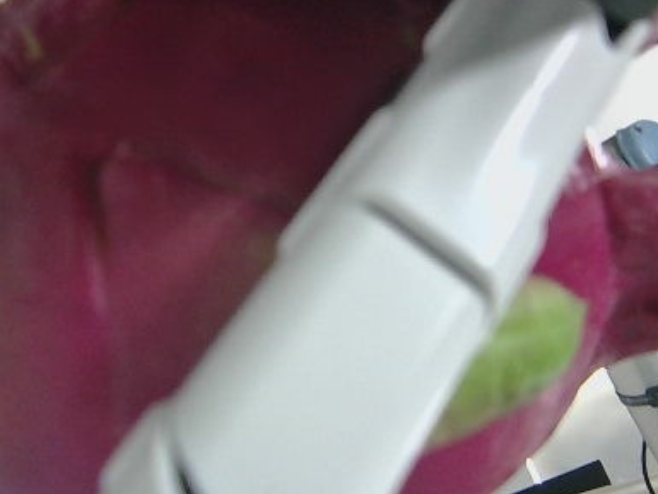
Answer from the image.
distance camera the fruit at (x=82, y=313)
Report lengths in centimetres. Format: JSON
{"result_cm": 8.7}
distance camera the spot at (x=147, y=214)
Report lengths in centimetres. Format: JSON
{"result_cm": 8.7}
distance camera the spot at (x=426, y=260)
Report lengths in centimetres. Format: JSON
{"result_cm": 7.0}
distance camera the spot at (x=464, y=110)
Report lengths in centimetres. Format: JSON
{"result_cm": 7.2}
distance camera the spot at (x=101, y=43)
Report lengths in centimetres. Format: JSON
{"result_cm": 9.3}
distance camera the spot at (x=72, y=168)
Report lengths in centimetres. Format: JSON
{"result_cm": 8.8}
